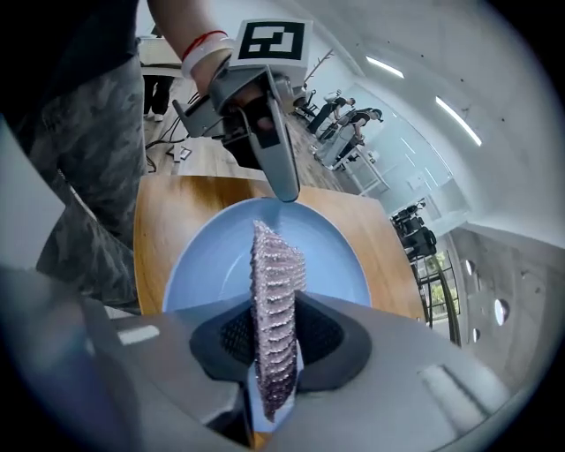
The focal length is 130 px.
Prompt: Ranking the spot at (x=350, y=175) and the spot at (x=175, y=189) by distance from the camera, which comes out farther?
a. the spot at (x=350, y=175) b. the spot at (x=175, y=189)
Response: a. the spot at (x=350, y=175)

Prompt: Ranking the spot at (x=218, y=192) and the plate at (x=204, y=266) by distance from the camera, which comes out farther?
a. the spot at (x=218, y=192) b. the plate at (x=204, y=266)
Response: a. the spot at (x=218, y=192)

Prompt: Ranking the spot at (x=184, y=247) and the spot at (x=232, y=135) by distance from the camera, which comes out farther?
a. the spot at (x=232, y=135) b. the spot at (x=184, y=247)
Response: a. the spot at (x=232, y=135)

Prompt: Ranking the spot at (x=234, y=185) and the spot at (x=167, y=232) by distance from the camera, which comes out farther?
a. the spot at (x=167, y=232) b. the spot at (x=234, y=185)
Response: b. the spot at (x=234, y=185)

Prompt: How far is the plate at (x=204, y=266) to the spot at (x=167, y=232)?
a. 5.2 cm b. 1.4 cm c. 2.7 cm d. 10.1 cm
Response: a. 5.2 cm

